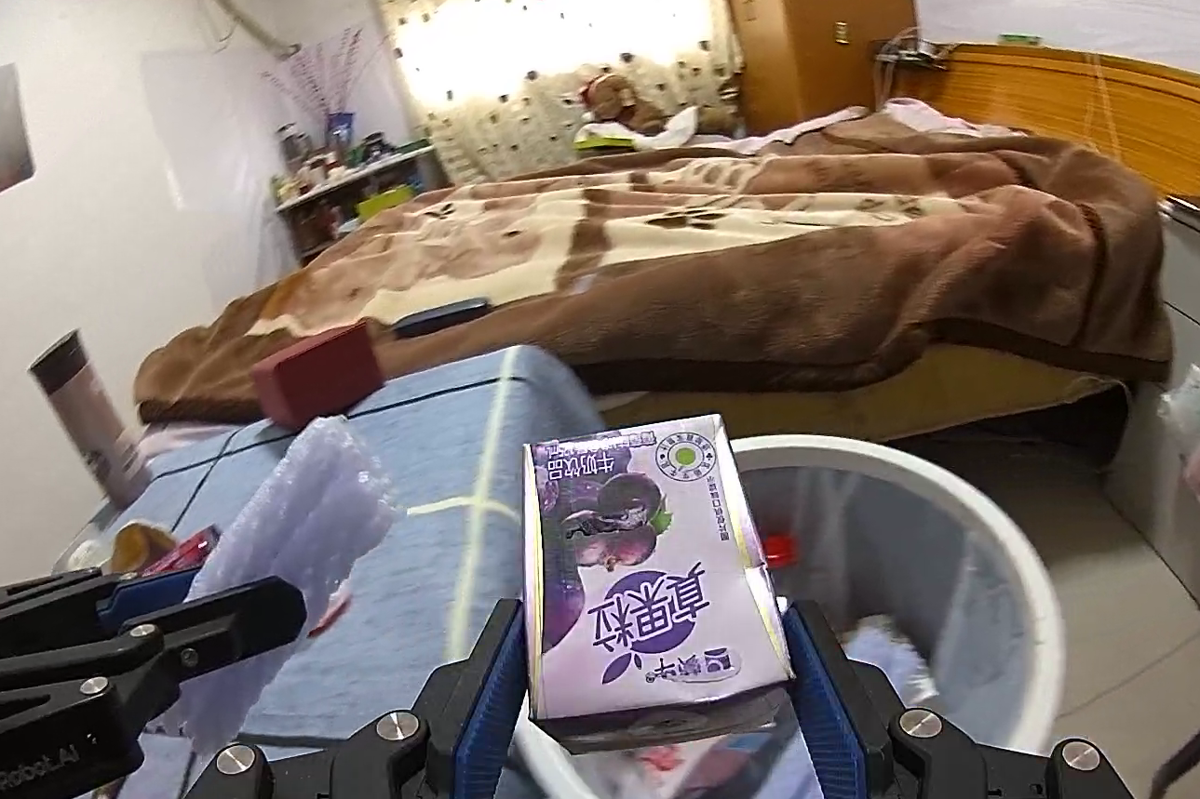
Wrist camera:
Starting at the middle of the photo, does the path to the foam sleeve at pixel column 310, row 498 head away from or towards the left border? Towards.
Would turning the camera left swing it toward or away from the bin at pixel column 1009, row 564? Away from.
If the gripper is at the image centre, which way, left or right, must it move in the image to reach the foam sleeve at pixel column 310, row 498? Left.
